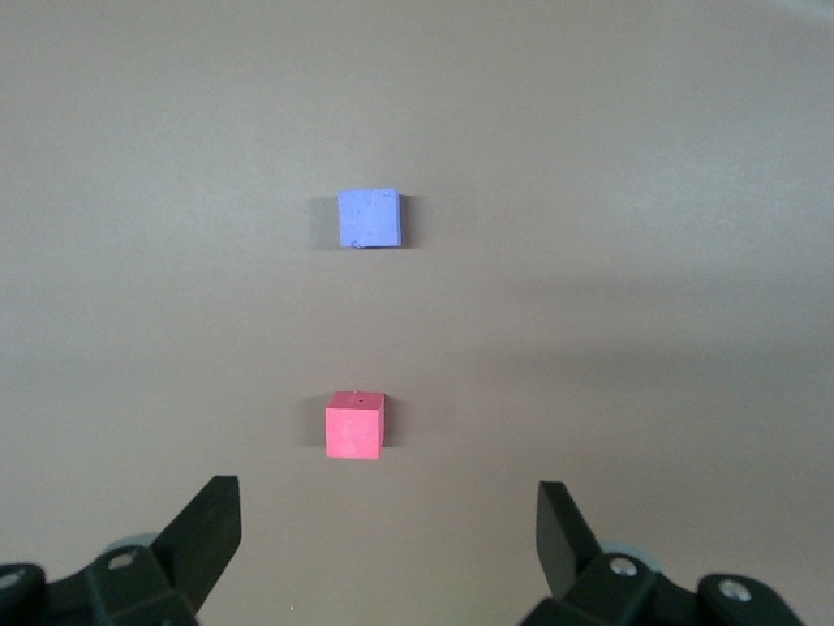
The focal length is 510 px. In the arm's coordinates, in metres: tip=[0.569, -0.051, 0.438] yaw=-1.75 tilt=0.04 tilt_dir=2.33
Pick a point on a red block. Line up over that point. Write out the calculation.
Red block: at (355, 427)
Spot straight below the gripper: (421, 327)
Offset right in the image ≈ -0.074 m
Offset up in the image ≈ -0.104 m
Image right, in the arm's axes = (cos(yaw), sin(yaw)) = (cos(-1.75), sin(-1.75)) = (-0.178, -0.984)
Image up, in the arm's axes = (-sin(yaw), cos(yaw)) = (0.984, -0.178)
Move = offset right × image right + offset up × image up = -0.074 × (-0.178, -0.984) + (-0.104) × (0.984, -0.178) = (-0.089, 0.091) m
Goal = tip + move = (0.569, -0.051) + (-0.089, 0.091) = (0.480, 0.040) m
Length of the move = √((-0.089)² + 0.091²) = 0.127 m
Lined up already (within 0.02 m)? 0.127 ≥ 0.02, so no
